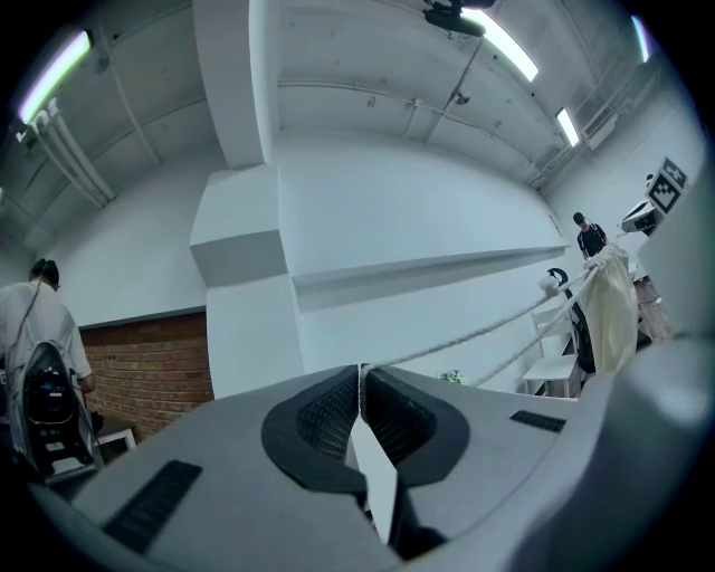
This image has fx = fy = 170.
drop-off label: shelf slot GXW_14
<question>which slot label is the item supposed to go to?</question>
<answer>it should go to shelf slot GXW_14.</answer>
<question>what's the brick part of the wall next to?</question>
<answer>it's next to the person in the white shirt, just to their right.</answer>
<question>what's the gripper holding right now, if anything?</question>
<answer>it's pinching the end of a whitish cord.</answer>
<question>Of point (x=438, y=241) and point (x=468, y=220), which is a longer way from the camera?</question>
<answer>point (x=468, y=220)</answer>
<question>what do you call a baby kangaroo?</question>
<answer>a baby kangaroo is called a joey.</answer>
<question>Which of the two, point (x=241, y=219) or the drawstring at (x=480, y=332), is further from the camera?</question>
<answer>the drawstring at (x=480, y=332)</answer>
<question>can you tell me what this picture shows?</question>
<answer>it's a fisheye view of a white-walled room with ceiling lights, a gripper in front, a cream cloth bag on the right and a couple of people around.</answer>
